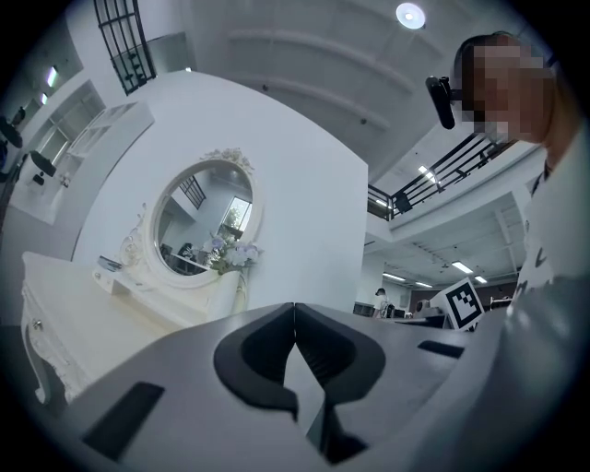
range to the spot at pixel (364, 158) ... 160.3 inches
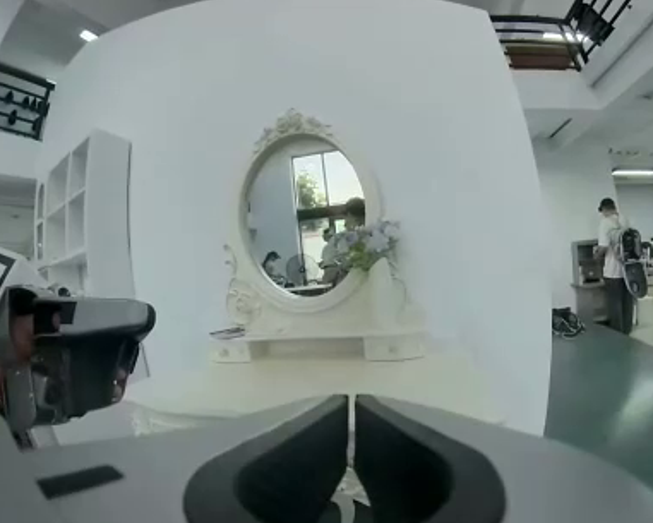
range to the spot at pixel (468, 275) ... 30.8 inches
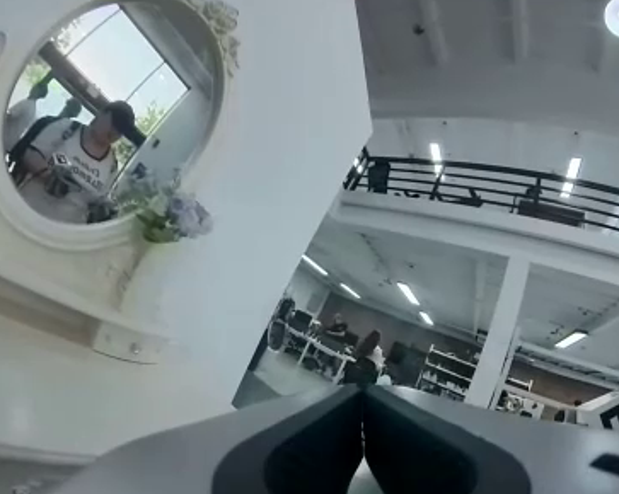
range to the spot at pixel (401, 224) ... 114.2 inches
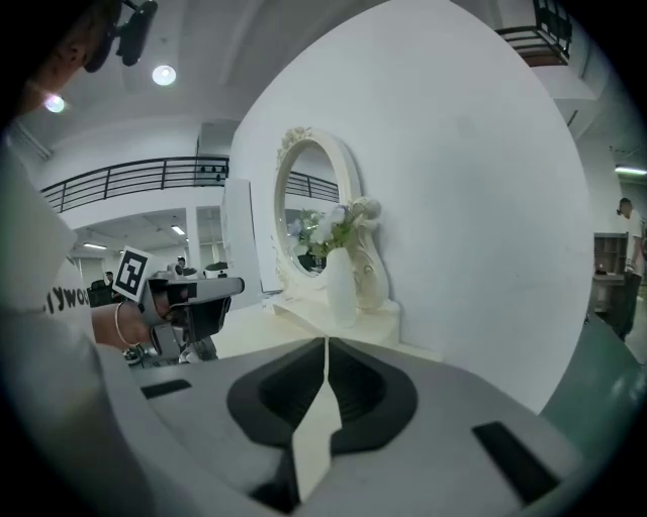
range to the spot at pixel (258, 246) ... 55.5 inches
